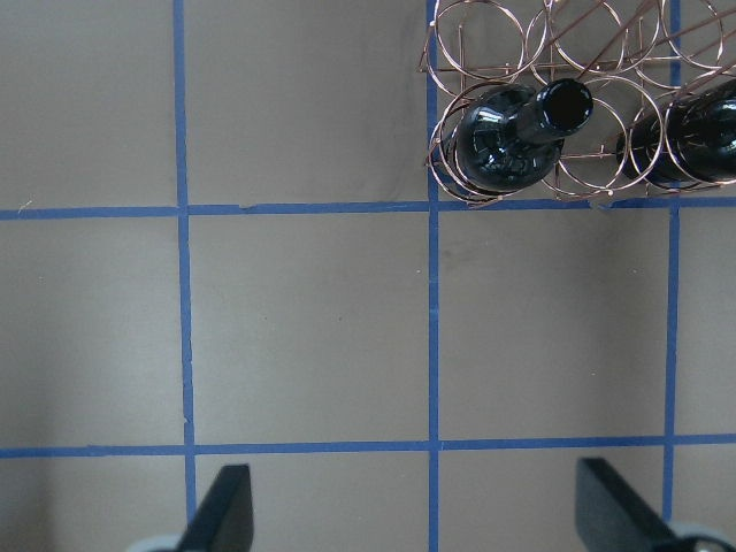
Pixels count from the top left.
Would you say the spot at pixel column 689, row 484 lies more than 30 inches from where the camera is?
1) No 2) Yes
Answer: 1) No
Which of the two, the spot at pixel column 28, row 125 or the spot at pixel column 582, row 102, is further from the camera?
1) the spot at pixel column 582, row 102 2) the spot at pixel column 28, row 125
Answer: 2) the spot at pixel column 28, row 125
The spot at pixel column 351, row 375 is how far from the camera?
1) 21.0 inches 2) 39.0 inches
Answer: 1) 21.0 inches
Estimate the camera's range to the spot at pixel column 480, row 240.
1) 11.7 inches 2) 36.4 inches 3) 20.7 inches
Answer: 3) 20.7 inches
